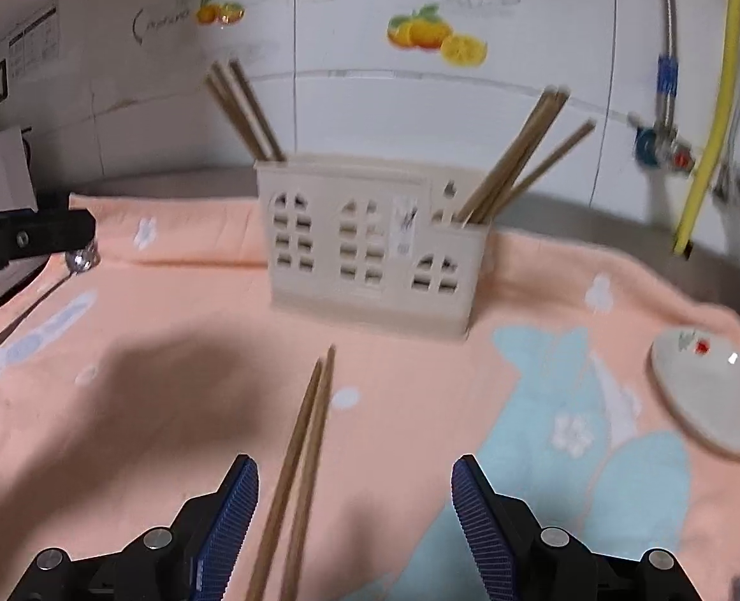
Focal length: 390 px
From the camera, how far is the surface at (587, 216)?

around 14.3 in

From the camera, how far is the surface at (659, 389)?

around 11.6 in

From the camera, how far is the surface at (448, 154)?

around 15.4 in

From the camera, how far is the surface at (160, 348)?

around 12.5 in

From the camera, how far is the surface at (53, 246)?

around 4.7 in

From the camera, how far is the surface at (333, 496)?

around 8.2 in

